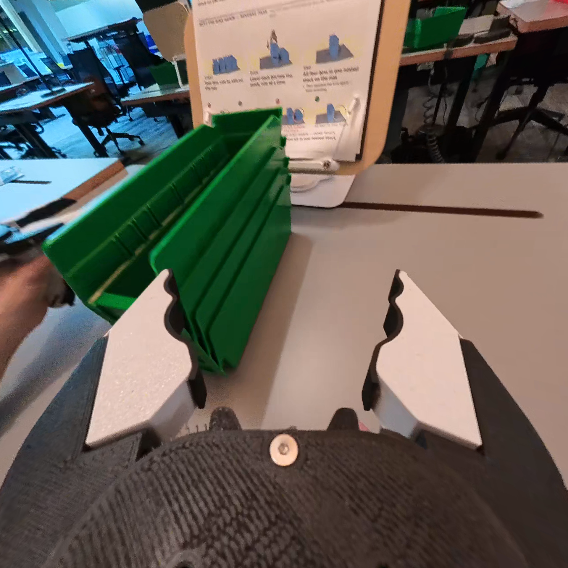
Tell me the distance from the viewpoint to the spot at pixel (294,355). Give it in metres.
~0.289 m
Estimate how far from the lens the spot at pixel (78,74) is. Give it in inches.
~119.8 in
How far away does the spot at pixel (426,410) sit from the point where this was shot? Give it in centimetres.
~6.1 cm
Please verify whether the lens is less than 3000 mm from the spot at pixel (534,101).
yes
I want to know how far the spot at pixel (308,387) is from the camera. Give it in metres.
~0.263 m
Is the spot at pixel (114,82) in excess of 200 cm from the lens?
yes
